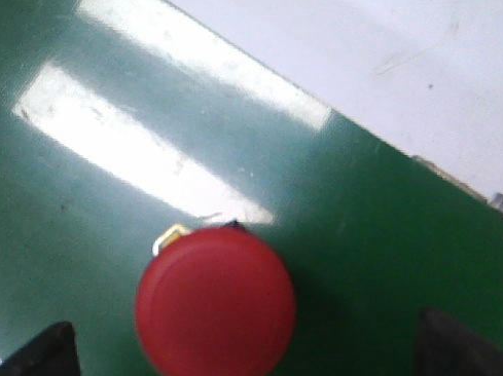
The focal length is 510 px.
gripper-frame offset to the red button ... left 0.009 m, up 0.012 m and forward 0.004 m
